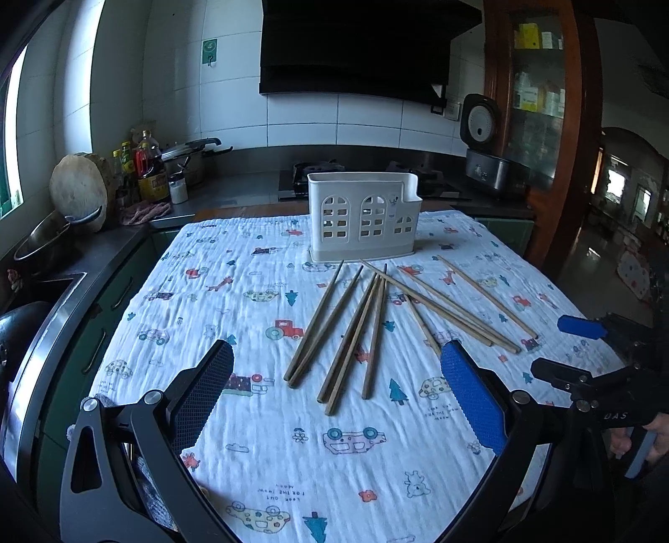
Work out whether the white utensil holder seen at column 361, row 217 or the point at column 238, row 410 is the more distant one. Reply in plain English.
It's the white utensil holder seen at column 361, row 217.
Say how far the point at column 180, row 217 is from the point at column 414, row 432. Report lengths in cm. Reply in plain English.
Around 79.1cm, point to point.
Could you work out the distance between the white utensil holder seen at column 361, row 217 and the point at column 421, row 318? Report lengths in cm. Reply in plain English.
approx 18.3cm
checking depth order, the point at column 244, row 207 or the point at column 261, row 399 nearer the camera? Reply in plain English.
The point at column 261, row 399 is the nearer one.
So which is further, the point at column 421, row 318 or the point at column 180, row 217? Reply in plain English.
Looks like the point at column 180, row 217.
